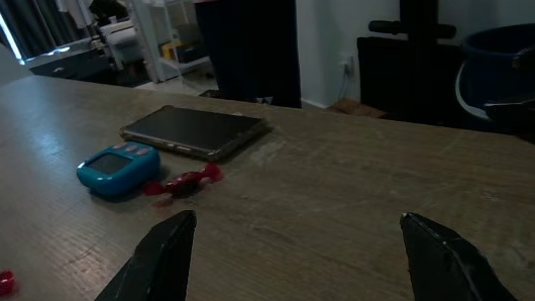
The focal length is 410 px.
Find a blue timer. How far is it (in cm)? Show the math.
Location: (122, 167)
Opposite edges: (86, 186), (156, 151)
Apparent span = √((156 − 86)² + (186 − 151)²) = 78 px
True span ≈ 6.3 cm
Distance from the camera = focal length × true span ÷ apparent span = 410 × 6.3 ÷ 78 = 33.1 cm
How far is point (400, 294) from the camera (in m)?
0.19
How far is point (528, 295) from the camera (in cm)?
17.5
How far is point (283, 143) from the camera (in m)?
0.35
